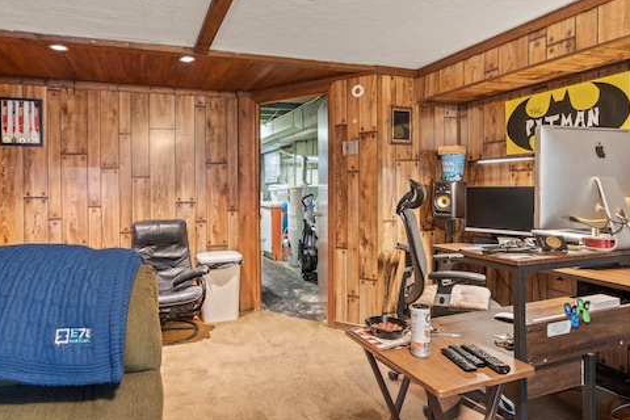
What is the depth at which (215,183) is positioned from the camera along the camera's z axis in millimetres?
4453

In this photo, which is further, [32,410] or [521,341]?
[521,341]

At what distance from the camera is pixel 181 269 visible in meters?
3.93

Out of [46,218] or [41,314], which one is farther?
[46,218]

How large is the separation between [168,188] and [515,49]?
10.8 feet

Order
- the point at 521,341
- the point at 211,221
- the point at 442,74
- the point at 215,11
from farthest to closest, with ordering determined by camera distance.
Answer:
the point at 211,221, the point at 442,74, the point at 215,11, the point at 521,341

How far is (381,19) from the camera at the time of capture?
2.76 metres

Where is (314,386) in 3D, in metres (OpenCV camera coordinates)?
(-0.01, 1.16, 2.81)

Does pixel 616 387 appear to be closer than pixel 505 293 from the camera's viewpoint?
Yes

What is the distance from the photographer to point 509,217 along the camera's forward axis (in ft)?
11.6

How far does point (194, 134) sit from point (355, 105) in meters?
1.69

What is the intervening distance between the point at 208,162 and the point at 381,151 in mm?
1816

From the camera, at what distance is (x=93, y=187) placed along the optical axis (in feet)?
13.2

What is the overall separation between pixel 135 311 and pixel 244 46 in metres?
2.61

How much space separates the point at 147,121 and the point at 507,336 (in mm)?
3715

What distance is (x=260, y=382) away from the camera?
2.87 metres

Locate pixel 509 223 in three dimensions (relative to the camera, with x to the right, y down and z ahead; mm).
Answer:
(1589, 110, 3552)

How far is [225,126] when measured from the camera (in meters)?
4.46

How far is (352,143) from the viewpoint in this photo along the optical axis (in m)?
3.92

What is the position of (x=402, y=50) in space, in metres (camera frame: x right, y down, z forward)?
(0.69, -1.27, 3.39)

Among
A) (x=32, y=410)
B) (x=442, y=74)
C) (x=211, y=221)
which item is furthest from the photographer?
(x=211, y=221)

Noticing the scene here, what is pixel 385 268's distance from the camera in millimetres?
3850

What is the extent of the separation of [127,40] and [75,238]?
2.04m
